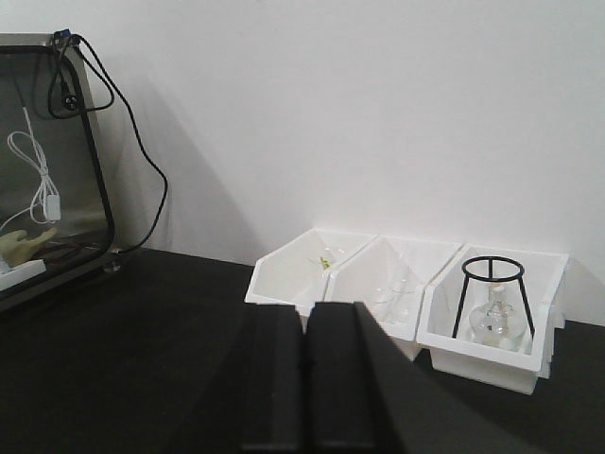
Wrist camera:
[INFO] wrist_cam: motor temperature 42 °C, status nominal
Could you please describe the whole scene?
A dark surface stretches out in front of a plain white wall, with a row of white open bins toward the right, one of them holding a clear rounded vessel and a black ring-shaped stand. On the left is a metal-framed, box-like unit with a black cable hanging from its top and a white cord inside. Dark, blurry shapes, probably the gripper, fill the bottom centre.
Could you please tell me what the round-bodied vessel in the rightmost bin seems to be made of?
It seems to be made of clear glass or clear plastic.
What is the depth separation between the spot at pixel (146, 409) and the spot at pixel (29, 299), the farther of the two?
38.6 cm
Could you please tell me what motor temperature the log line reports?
42 °C
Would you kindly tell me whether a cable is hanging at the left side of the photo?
Yes, a cable is hanging there.
